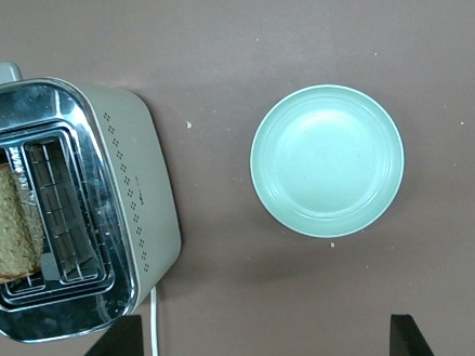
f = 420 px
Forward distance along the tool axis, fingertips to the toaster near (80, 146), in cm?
22.1
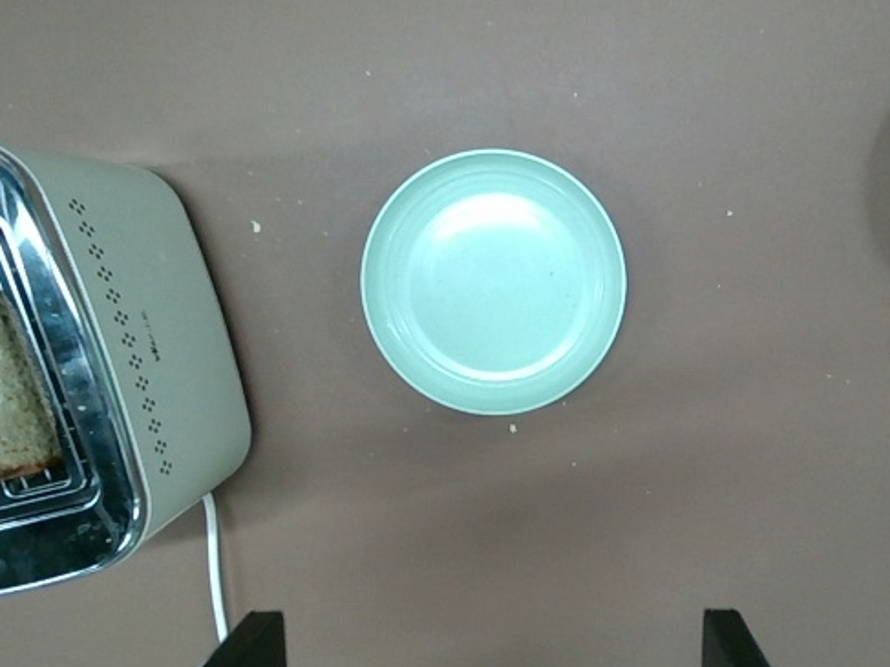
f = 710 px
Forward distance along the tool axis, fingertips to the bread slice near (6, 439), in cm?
20.7
